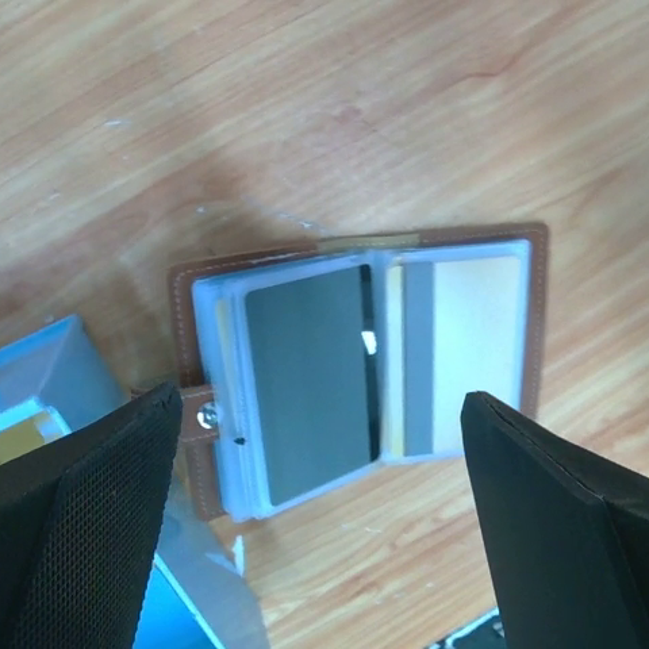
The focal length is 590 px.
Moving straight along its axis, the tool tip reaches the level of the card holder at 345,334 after 6 centimetres.
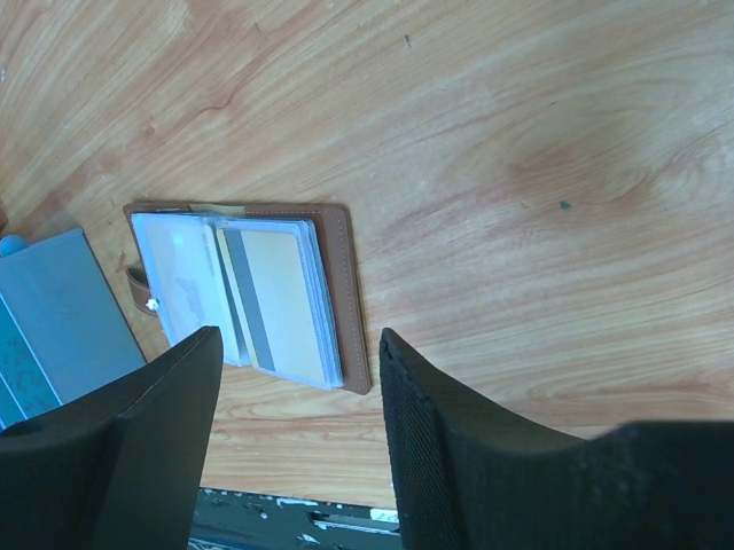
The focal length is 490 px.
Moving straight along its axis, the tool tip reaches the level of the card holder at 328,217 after 9 centimetres.
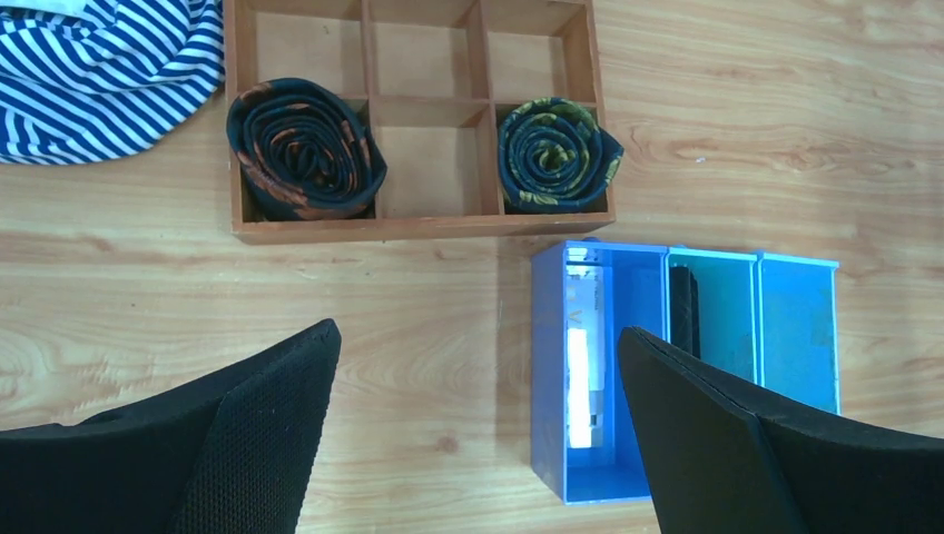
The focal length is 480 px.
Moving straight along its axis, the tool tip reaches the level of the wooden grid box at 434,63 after 29 centimetres.
